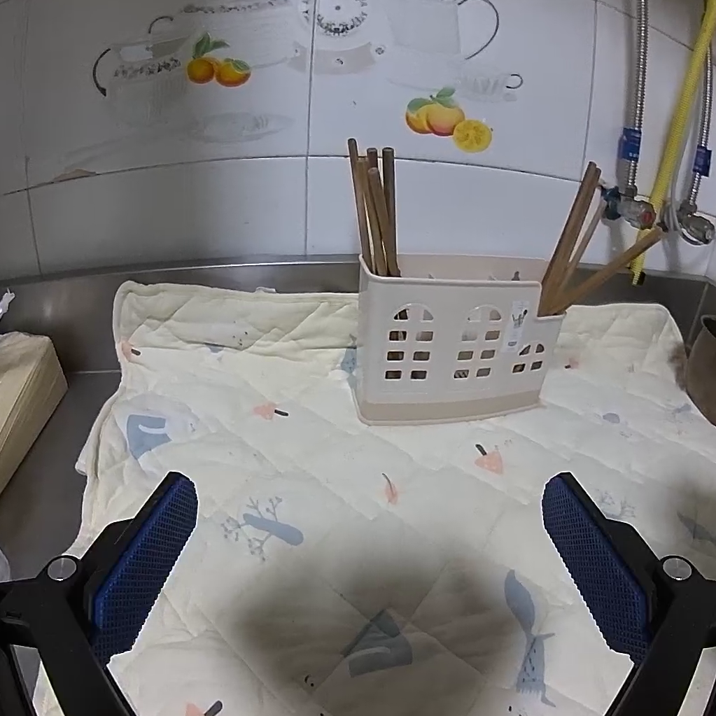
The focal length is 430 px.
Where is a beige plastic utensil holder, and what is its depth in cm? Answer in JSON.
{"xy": [453, 340], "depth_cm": 35.7}
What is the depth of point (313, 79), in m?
0.362
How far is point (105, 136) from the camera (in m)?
0.344
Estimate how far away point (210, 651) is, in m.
0.194
